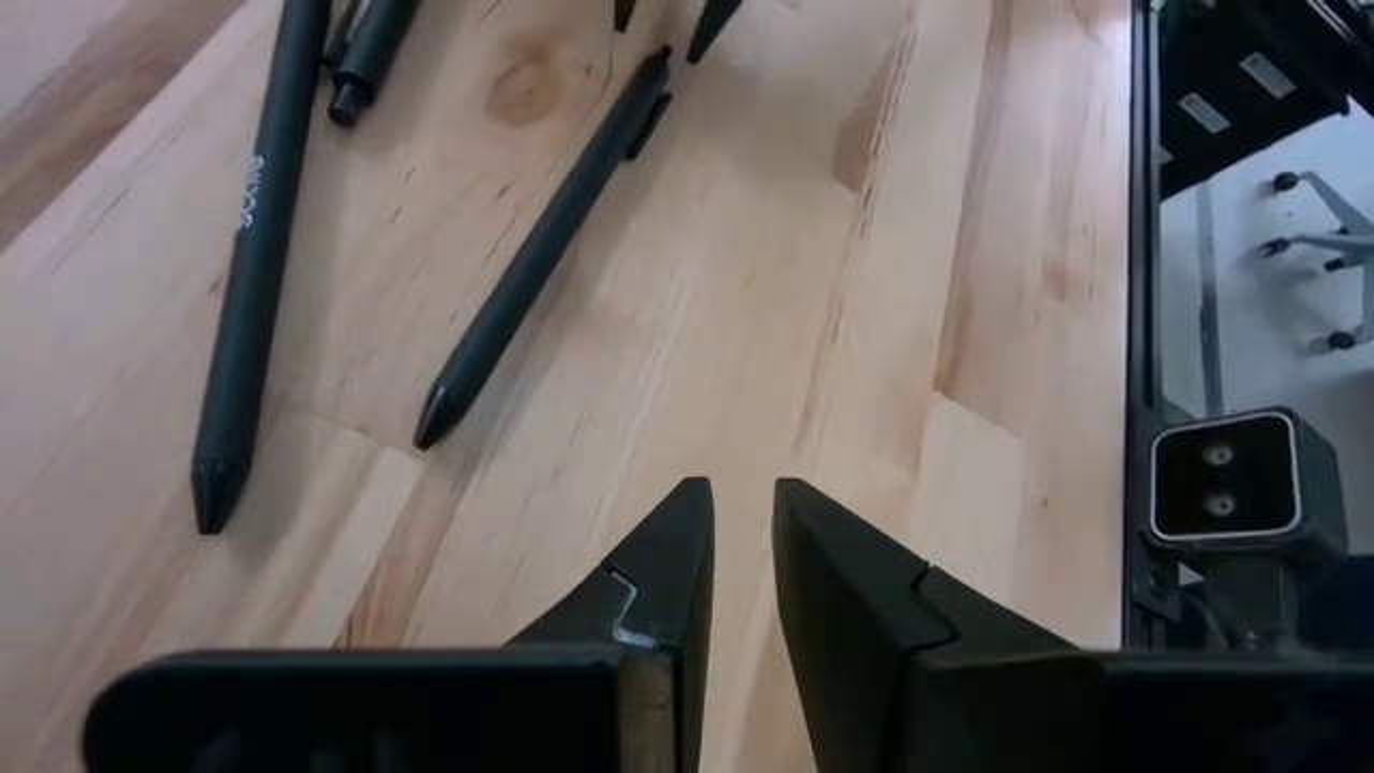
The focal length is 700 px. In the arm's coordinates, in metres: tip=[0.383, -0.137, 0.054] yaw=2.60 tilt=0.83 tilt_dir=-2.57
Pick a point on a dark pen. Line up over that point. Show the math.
Dark pen: pixel (230, 409)
Going straight down, the gripper lands at: (611, 565)
Error right in the image: about -0.084 m
Error up in the image: about 0.024 m
Image right, in the arm's axes = (cos(yaw), sin(yaw)) = (cos(2.60), sin(2.60)) = (-0.857, 0.516)
Image up, in the arm's axes = (-sin(yaw), cos(yaw)) = (-0.516, -0.857)
Move = error right * image right + error up * image up = -0.084 * (-0.857, 0.516) + 0.024 * (-0.516, -0.857) = (0.060, -0.064) m
Target = tip + move = (0.383, -0.137) + (0.060, -0.064) = (0.443, -0.201) m
Length of the move = sqrt(0.060^2 + (-0.064)^2) = 0.088 m
Lined up before the move (within 0.02 m)? 0.088 >= 0.02, so no
